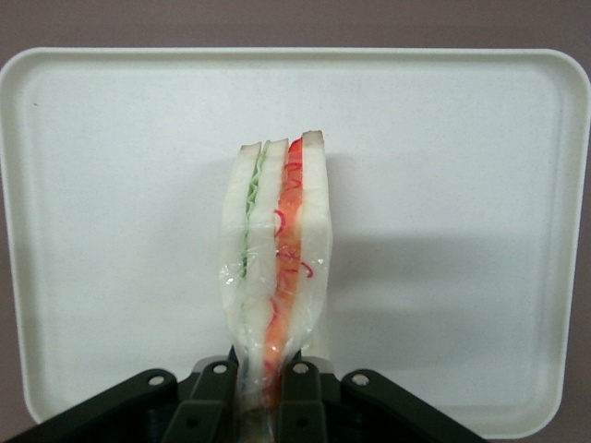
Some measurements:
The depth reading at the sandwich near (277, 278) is 141 millimetres.
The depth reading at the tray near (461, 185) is 240 millimetres.
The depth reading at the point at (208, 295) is 251 millimetres.
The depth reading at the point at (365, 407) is 100 millimetres.
